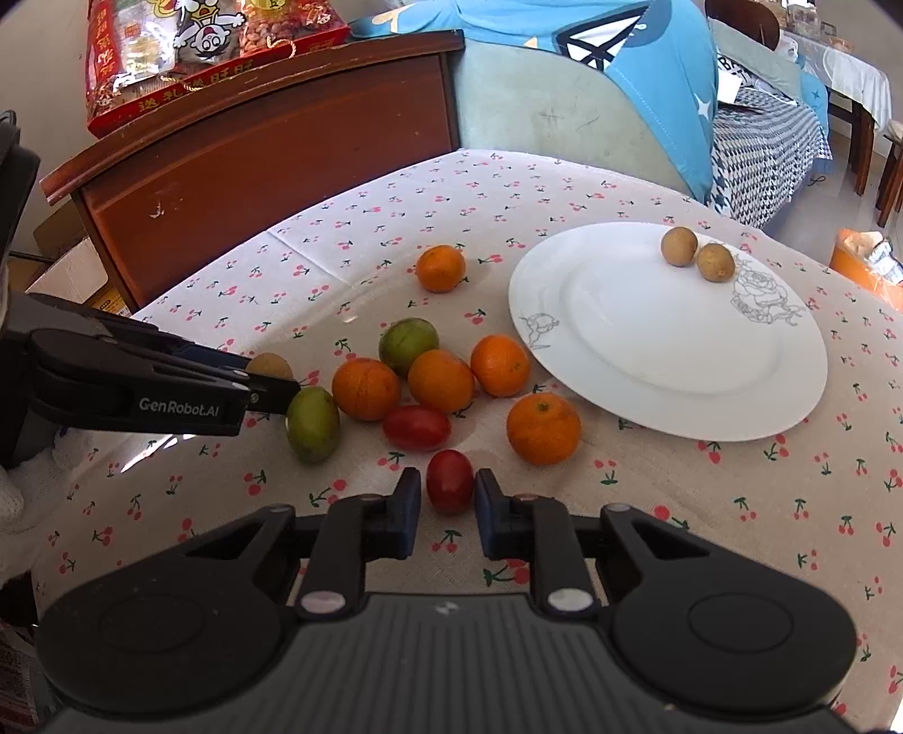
Would you say the white plate or the large orange seen at (543, 424) is farther from the camera? Reply in plain English.
Of the white plate and the large orange seen at (543, 424), the more distant from the viewpoint is the white plate.
The large orange seen at (543, 424) — how wide is it in reality? Roughly is fine. Reply in plain English.
Side to side, the width of the large orange seen at (543, 424) is about 31mm.
Find the depth of the cherry tomato seen at (450, 472). Roughly is fine. Reply in plain English.
The cherry tomato seen at (450, 472) has a depth from the camera of 160mm.
